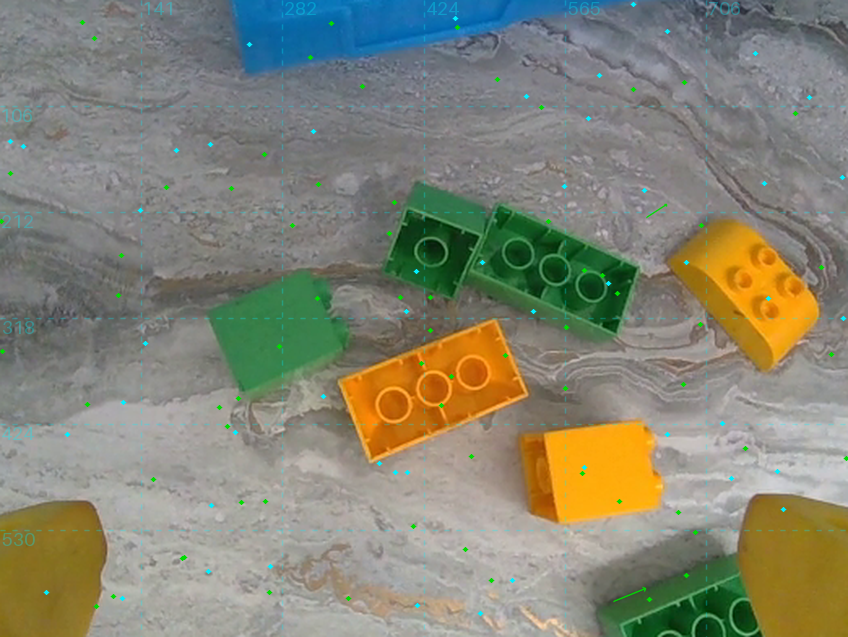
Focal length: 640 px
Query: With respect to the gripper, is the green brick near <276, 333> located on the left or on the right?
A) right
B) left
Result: B)
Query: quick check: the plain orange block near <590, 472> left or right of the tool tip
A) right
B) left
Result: A)
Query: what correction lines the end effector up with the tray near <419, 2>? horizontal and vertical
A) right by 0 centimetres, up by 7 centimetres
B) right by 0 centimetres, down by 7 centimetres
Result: A)
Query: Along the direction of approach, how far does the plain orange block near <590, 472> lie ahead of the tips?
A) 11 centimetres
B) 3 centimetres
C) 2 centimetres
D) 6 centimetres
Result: A)
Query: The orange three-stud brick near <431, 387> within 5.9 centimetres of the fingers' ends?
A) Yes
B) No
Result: B)
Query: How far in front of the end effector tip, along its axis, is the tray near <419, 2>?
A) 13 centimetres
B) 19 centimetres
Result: B)
